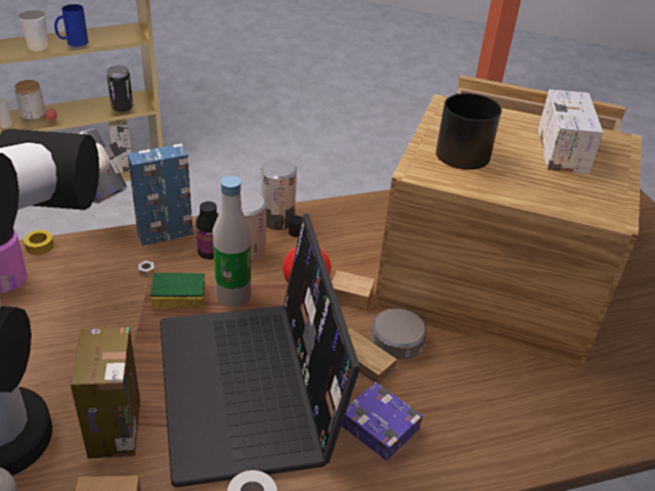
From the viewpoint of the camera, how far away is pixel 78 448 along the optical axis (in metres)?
0.993

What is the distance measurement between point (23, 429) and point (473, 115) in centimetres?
78.5

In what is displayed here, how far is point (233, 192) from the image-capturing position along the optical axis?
3.605 ft

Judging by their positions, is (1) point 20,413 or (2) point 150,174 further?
(2) point 150,174

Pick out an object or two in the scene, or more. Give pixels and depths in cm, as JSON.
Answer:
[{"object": "sponge", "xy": [177, 291], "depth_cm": 119.9}, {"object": "mug", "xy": [468, 135], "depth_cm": 107.3}, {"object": "block", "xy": [353, 289], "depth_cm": 122.8}]

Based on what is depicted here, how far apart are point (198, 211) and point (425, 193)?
1.623 meters

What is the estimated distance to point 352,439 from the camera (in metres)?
1.038

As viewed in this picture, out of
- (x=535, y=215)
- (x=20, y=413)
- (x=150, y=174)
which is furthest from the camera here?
(x=150, y=174)

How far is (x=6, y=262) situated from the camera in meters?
1.178

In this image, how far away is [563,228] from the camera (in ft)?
3.395

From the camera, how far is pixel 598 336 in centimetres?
123.1

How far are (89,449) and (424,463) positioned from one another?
449mm

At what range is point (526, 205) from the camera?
1.048 meters

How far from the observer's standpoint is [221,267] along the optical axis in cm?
117.5

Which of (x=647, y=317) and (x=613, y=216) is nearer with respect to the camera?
(x=613, y=216)

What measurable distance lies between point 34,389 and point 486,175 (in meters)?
0.733

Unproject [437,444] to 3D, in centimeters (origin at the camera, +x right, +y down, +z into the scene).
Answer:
(15.3, 27.7, 104.2)

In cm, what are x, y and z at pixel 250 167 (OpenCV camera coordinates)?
(-29.5, -29.9, 282.0)
